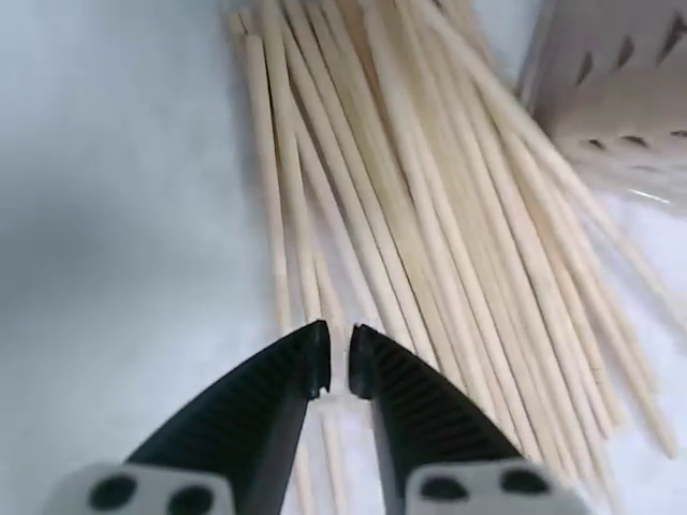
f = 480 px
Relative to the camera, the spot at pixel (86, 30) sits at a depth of 6 inches.
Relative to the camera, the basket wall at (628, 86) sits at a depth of 5 inches.
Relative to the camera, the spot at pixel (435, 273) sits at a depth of 7 inches.
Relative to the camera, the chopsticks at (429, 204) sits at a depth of 6 inches.
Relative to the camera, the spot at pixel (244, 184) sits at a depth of 6 inches.
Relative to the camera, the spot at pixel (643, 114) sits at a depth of 4 inches.
